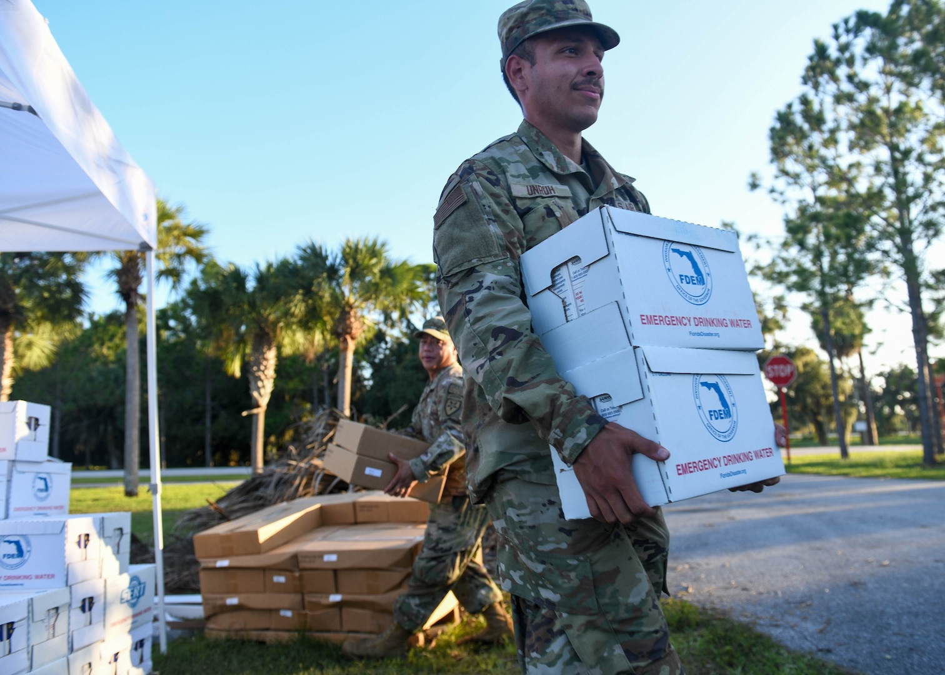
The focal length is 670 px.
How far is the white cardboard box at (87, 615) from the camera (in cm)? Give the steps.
Opposite edges: (87, 580), (87, 645)
True size ≈ 33.7 cm
Apparent size = 645 − 580 = 65 px
Depth = focal length × true size ÷ apparent size = 670 × 33.7 ÷ 65 = 347.4 cm
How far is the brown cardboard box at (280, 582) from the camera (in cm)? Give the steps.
Opposite edges: (264, 581), (300, 582)
True size ≈ 23.9 cm
Apparent size = √((300 − 264)² + (582 − 581)²) = 36 px
Depth = focal length × true size ÷ apparent size = 670 × 23.9 ÷ 36 = 444.8 cm
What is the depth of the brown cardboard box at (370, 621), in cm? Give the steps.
Opposite edges: (341, 618), (392, 621)
True size ≈ 33.5 cm
Apparent size = √((392 − 341)² + (621 − 618)²) = 51 px
Depth = focal length × true size ÷ apparent size = 670 × 33.5 ÷ 51 = 440.1 cm
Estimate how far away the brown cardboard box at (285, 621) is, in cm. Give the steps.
Opposite edges: (270, 619), (305, 620)
True size ≈ 23.2 cm
Apparent size = √((305 − 270)² + (620 − 619)²) = 35 px
Depth = focal length × true size ÷ apparent size = 670 × 23.2 ÷ 35 = 444.1 cm
